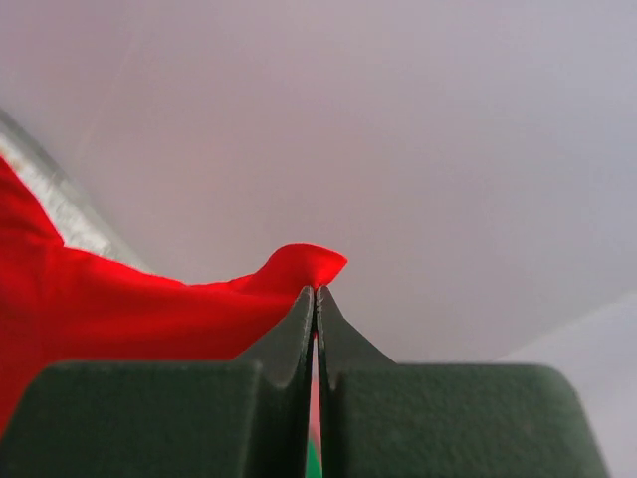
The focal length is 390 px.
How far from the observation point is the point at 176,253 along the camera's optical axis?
81.5 centimetres

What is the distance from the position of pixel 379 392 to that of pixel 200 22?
2.356 ft

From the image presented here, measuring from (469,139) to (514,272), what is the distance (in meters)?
0.218

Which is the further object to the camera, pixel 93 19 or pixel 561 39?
pixel 93 19

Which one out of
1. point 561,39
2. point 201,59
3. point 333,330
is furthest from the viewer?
point 201,59

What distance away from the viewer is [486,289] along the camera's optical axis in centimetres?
63.0

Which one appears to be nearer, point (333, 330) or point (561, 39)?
point (333, 330)

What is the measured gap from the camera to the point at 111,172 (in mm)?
792

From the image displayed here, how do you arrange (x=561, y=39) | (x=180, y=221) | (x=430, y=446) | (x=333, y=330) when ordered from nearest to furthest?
(x=430, y=446) < (x=333, y=330) < (x=561, y=39) < (x=180, y=221)

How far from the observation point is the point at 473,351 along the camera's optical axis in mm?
680

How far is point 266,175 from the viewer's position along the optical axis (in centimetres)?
68.5

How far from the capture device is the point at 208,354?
0.591ft

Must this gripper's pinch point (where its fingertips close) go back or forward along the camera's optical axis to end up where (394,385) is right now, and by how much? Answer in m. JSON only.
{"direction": "back", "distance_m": 0.117}

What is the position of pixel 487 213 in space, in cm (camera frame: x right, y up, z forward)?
(25.3, 4.5, 58.6)

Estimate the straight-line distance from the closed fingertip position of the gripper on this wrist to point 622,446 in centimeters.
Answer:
45.9

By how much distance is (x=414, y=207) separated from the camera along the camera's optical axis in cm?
62.0

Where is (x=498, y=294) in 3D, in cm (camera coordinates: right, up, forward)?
(28.9, -8.2, 62.6)

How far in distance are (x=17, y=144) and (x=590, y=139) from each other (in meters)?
1.026

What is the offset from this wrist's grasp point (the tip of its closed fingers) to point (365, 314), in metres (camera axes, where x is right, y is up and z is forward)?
(0.088, -0.112, 0.575)

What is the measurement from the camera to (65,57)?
2.367 feet

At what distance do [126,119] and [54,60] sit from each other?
17.8cm

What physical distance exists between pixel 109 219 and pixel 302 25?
0.571 metres

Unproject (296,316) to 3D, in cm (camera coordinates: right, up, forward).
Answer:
(-0.6, -2.0, 10.9)

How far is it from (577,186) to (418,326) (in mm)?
331

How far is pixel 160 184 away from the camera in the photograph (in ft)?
2.502

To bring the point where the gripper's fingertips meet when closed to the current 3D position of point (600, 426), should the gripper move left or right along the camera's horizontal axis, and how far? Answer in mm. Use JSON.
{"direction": "right", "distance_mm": 325}

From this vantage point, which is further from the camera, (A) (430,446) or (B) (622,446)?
(B) (622,446)
